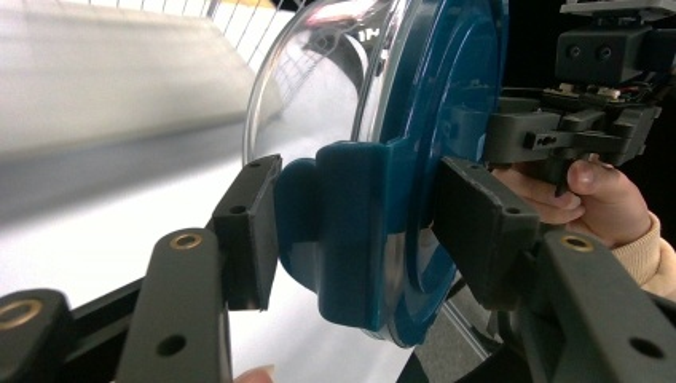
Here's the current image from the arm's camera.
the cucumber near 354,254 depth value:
Not in the image
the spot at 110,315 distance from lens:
7 cm
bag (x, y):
Bag not found
